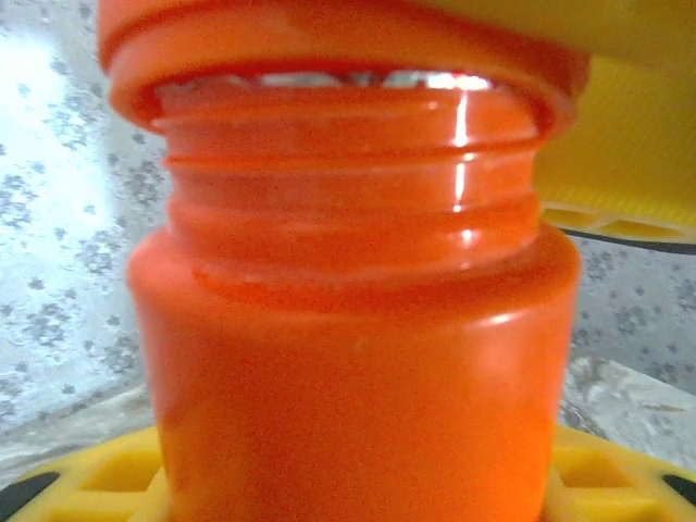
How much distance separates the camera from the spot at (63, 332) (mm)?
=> 442 millimetres
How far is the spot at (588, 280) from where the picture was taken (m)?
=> 0.636 metres
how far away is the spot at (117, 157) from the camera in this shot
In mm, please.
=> 428 millimetres
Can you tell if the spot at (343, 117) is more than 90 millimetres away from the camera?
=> No
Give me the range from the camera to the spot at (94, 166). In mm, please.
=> 416 millimetres
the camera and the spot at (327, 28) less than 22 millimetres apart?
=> No
